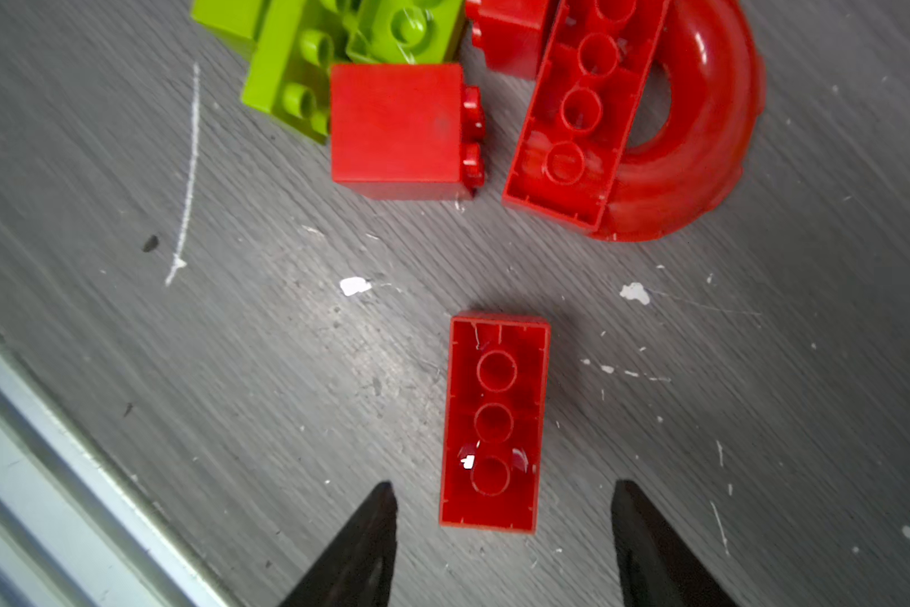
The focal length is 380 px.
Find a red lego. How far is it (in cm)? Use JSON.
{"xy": [499, 347], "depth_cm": 12.4}
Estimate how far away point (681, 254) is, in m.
0.14
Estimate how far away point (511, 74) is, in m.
0.14
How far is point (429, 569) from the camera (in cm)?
14.9
